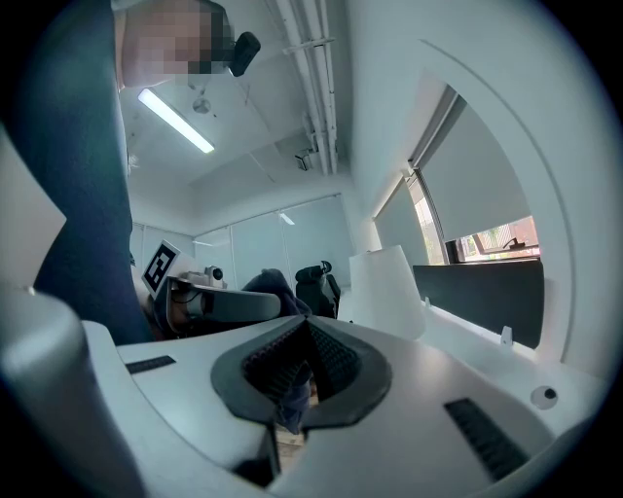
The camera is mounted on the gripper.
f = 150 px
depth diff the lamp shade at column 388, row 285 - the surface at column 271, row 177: -2.73 m
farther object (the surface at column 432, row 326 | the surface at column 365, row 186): the surface at column 365, row 186
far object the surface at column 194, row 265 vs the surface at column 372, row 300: the surface at column 372, row 300
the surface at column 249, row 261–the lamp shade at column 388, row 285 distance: 3.14 m
